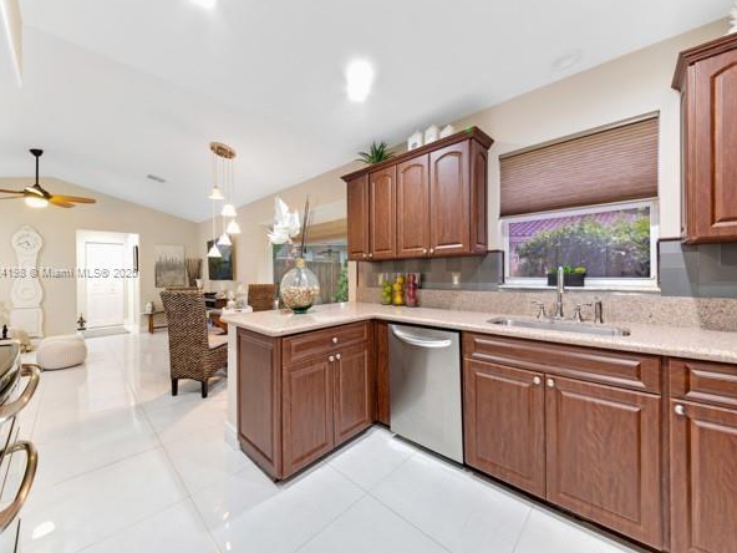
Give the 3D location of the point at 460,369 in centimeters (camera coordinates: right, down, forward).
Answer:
(54, 55, 181)

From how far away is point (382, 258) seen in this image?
8.72 ft

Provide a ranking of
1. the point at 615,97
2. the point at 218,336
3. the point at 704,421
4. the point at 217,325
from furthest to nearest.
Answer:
the point at 217,325
the point at 218,336
the point at 615,97
the point at 704,421

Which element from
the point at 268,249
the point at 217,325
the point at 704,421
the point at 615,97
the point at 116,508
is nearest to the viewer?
the point at 704,421

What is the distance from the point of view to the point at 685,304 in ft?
5.45

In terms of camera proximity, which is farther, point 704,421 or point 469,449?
point 469,449

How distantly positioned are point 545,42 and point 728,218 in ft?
4.34

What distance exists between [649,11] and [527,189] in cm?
102

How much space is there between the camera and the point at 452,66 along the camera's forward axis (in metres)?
1.98

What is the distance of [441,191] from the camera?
227 centimetres

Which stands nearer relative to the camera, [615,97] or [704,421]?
[704,421]

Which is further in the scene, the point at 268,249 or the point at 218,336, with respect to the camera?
the point at 268,249

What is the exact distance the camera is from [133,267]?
6.80 m

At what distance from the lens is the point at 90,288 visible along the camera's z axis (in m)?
7.01

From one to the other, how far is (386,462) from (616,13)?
2.86m

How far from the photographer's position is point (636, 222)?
74.3 inches

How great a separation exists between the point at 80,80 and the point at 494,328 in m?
4.01

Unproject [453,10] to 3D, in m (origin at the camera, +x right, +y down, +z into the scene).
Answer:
(0.46, -1.45, 1.61)

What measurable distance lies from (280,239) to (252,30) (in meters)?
1.29

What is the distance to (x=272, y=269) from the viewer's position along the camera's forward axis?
540 cm

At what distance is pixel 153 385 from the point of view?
3281 mm

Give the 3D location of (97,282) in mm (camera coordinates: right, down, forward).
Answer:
(-6609, 127, 7106)

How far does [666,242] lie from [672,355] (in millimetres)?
882
